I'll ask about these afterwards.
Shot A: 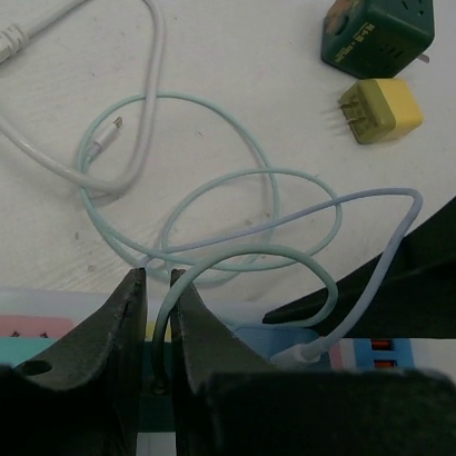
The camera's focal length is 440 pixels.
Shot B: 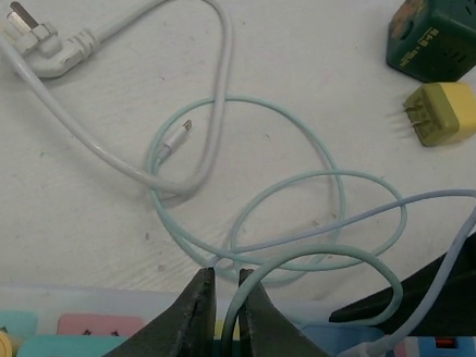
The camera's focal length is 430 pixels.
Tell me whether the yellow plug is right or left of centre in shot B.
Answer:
Right.
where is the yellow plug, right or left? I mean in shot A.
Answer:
Right.
